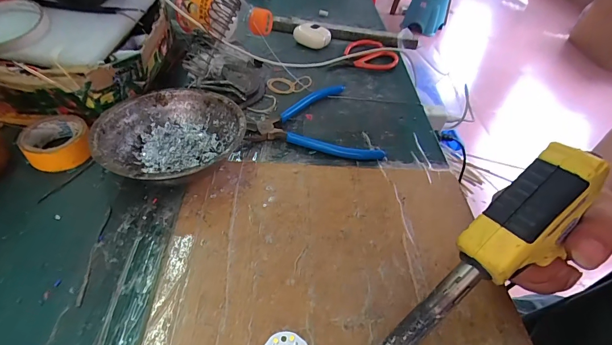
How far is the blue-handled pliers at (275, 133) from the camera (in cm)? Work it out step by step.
Edge pixels: (249, 128), (385, 153)
True size across the view ≈ 16.1 cm
Size in the image = sqrt((385 - 249)^2 + (153 - 128)^2) = 138 px
Focal length ≈ 330 px
Depth = focal length * true size / size in the image = 330 * 16.1 / 138 = 38.5 cm
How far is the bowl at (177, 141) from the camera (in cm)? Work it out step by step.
Edge pixels: (89, 134), (245, 134)
True size across the view ≈ 14.3 cm
Size in the image = 245 - 89 = 156 px
Depth = focal length * true size / size in the image = 330 * 14.3 / 156 = 30.2 cm
